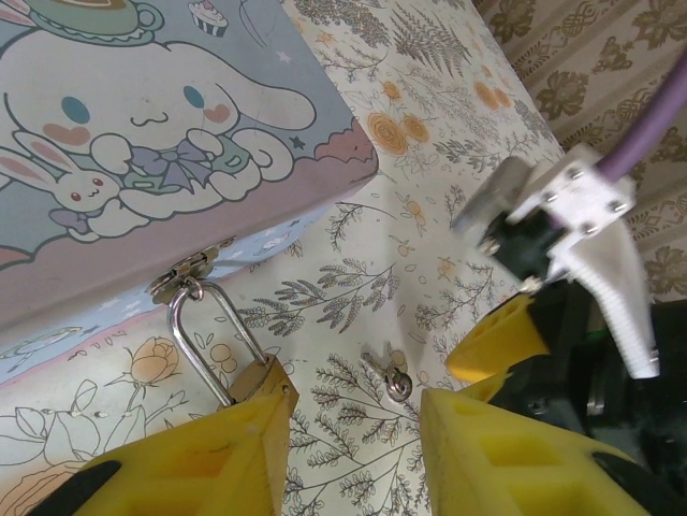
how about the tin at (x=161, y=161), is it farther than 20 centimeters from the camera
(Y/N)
N.
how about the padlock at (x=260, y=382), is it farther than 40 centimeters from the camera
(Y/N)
N.
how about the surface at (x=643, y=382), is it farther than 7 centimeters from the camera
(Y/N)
Y.
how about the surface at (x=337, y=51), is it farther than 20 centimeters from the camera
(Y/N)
Y.
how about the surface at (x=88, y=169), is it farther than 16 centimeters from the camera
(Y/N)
N.
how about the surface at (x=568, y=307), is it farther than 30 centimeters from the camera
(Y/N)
N.
